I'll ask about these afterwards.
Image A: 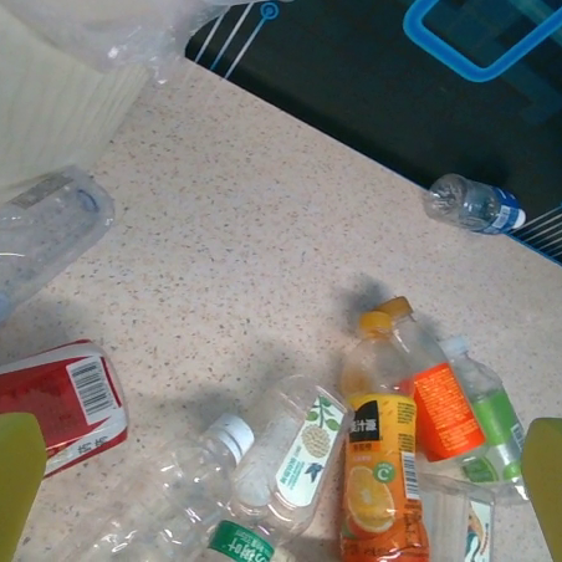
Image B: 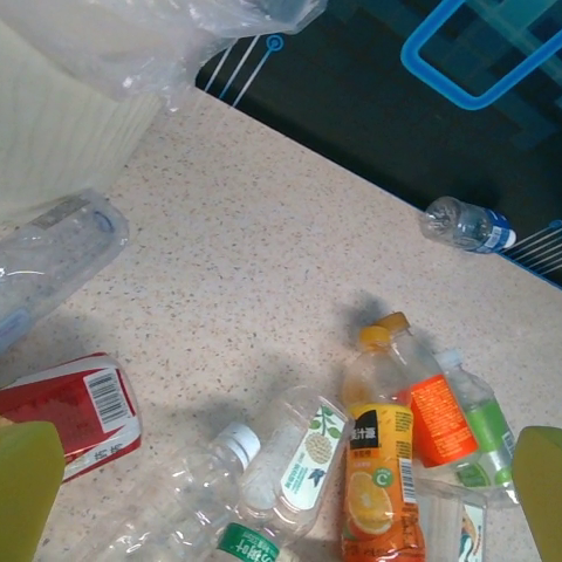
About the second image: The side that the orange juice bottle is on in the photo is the right.
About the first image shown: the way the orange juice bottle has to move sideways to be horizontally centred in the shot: left.
